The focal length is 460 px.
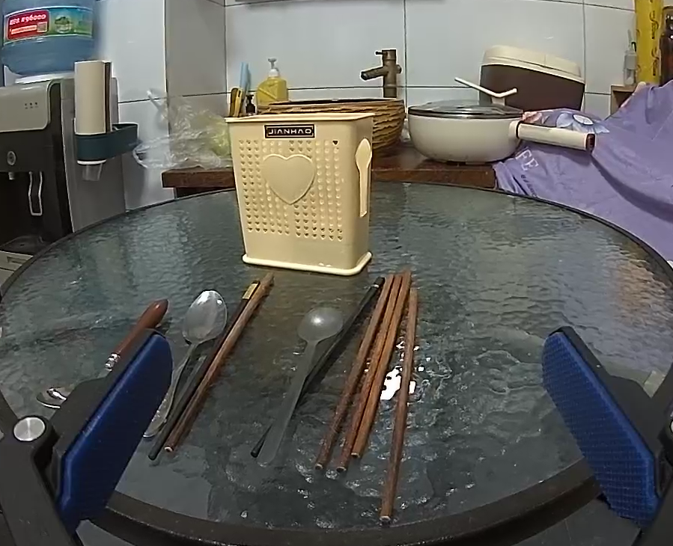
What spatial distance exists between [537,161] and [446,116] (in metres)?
0.227

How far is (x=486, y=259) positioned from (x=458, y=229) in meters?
0.116

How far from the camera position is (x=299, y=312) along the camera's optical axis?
398 mm

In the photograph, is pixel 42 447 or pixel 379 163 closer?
pixel 42 447

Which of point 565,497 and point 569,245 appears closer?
point 565,497

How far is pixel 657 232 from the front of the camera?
2.293ft

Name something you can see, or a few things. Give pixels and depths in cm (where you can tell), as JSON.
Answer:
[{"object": "steel spoon", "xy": [203, 317], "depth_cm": 35.2}, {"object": "wooden-handled ladle", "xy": [138, 324]}, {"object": "cream perforated utensil holder", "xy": [304, 192], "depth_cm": 44.1}, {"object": "dark spoon", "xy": [306, 369], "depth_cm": 31.3}, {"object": "round glass table", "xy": [542, 282]}, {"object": "pot", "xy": [463, 132], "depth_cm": 94.0}]

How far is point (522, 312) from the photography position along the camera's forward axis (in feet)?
1.218

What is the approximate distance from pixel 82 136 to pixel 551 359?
3.457 ft

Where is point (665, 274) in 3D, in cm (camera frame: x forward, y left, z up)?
(39.6, -34.3, -1.6)

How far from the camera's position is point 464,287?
427 mm

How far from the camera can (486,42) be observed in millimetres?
1239

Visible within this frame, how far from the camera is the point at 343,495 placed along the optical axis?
0.211 metres

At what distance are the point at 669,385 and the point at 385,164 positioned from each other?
0.866m

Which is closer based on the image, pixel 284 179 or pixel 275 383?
pixel 275 383

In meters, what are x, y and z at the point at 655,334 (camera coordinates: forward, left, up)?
(0.307, -0.255, -0.061)

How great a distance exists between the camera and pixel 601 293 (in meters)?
0.384

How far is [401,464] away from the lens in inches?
9.02
